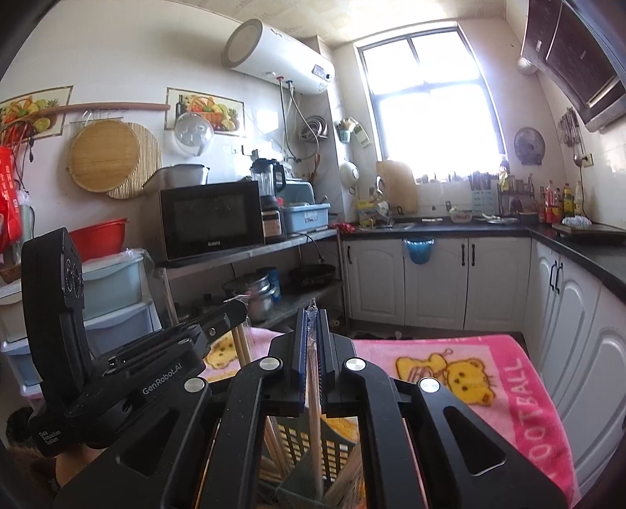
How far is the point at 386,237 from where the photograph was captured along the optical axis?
4.715 feet

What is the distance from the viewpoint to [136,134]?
0.823 metres

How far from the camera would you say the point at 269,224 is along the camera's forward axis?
1150mm

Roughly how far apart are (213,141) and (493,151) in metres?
2.058

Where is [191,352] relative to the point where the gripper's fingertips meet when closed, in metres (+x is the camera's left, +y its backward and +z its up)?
(0.061, 0.026, -0.011)

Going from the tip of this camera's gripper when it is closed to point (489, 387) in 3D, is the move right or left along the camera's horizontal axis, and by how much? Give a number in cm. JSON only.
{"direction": "right", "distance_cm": 32.4}

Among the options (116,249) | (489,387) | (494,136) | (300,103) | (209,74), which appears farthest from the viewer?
(300,103)

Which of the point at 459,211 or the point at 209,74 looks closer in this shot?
the point at 209,74

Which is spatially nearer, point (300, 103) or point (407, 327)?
point (407, 327)

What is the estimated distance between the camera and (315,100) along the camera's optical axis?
1739 mm

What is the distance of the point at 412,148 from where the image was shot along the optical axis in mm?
1790

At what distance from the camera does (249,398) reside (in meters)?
0.062

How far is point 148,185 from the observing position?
2.683 feet

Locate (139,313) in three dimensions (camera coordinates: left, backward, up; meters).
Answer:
(0.584, -0.650, -0.188)

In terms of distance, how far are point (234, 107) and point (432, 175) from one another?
1.586 meters

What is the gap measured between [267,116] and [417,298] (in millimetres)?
1654

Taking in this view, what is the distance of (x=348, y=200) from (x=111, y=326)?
1815mm

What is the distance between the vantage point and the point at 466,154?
151.4cm

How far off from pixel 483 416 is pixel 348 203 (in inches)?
71.90

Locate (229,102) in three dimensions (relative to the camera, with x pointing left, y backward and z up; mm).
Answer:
(535, -1286, 1026)

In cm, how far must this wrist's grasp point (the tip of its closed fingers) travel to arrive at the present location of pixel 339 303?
160.7

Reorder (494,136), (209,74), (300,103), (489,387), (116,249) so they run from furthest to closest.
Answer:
(300,103), (494,136), (209,74), (116,249), (489,387)

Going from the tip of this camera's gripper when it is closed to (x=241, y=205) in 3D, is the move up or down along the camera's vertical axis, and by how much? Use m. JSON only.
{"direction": "up", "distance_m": 0.234}

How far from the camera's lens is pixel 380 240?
1465mm

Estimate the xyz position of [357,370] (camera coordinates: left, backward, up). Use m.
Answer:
(-0.016, -0.076, -0.039)

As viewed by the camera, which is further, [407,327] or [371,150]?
[371,150]

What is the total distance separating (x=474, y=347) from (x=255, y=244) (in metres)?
0.802
